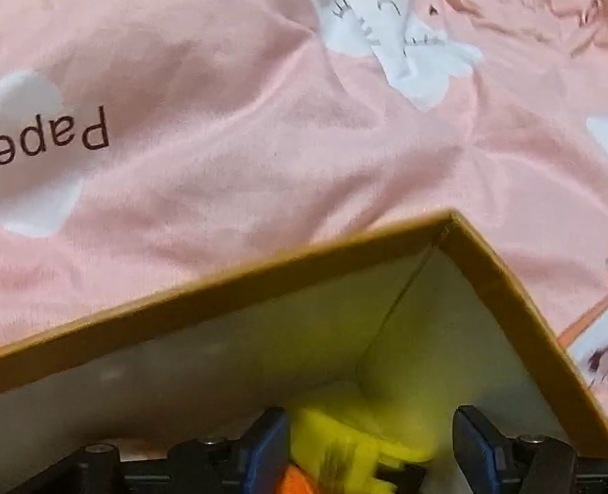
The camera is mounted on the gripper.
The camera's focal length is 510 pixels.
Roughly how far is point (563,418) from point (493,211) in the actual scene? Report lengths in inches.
5.9
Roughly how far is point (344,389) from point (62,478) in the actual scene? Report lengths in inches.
5.2
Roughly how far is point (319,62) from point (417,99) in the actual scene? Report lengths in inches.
2.2
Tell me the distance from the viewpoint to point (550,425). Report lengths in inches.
4.5
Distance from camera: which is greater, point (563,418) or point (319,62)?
point (319,62)
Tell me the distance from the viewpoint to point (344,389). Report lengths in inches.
7.7
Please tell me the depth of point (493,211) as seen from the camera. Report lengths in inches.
9.6
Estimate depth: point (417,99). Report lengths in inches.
10.0
